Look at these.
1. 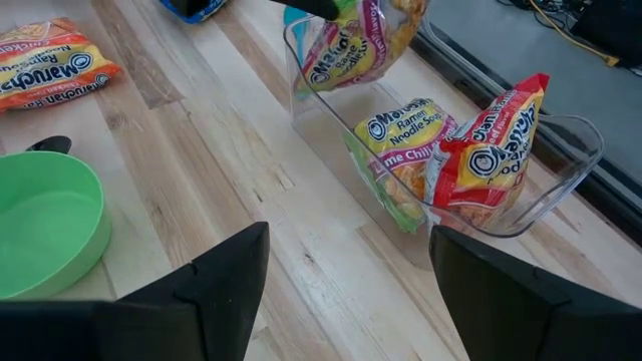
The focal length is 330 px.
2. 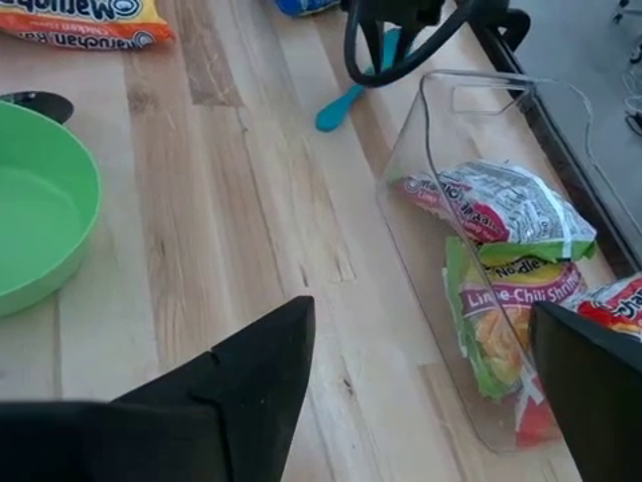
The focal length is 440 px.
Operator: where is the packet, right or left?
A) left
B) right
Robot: B)
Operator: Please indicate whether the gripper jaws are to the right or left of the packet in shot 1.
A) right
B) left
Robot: A)
